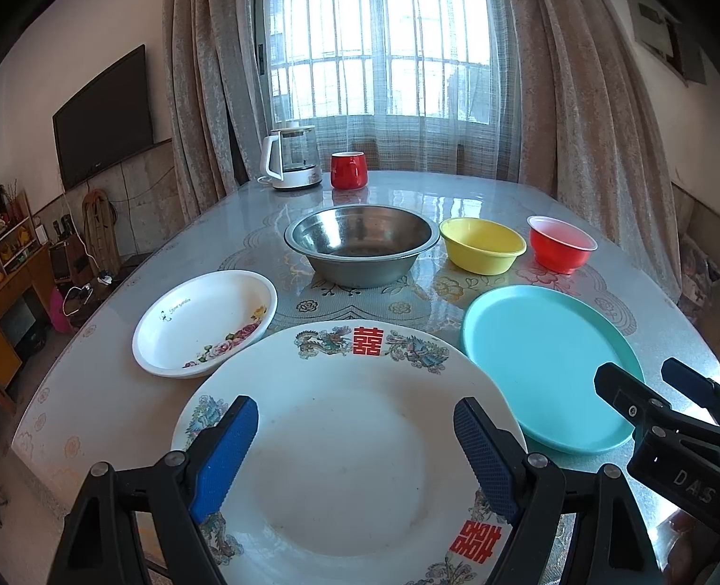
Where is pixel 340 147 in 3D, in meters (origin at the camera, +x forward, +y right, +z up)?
(1.064, -0.077, 0.588)

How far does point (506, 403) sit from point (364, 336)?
0.10 meters

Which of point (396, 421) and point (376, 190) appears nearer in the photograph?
point (396, 421)

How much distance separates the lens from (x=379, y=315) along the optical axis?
272 mm

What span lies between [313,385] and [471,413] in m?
0.12

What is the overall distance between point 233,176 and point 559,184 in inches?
49.23

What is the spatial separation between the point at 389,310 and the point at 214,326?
173mm

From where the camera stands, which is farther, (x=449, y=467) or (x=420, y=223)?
(x=420, y=223)

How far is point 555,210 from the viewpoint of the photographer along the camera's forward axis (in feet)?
1.99

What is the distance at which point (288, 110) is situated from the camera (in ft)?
3.39

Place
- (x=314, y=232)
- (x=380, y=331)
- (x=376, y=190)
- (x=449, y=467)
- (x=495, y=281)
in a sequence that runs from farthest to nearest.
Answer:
1. (x=376, y=190)
2. (x=314, y=232)
3. (x=495, y=281)
4. (x=380, y=331)
5. (x=449, y=467)

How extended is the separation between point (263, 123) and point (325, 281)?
3.321 ft

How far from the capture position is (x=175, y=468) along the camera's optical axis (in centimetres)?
5.6

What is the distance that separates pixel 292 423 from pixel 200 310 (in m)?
0.18

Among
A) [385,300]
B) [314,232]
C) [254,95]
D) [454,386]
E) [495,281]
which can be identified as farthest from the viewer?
[254,95]

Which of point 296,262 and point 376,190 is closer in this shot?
point 296,262

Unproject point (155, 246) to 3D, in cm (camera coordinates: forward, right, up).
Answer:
(136.5, -118.1, 29.8)

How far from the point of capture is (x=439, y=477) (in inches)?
5.21

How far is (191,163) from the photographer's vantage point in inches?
40.65

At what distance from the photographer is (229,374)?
16.4cm

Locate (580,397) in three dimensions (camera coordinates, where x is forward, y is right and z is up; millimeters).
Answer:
(175, 182, -80)

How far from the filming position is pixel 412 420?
0.17m

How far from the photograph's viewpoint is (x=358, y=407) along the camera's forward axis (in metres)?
0.17
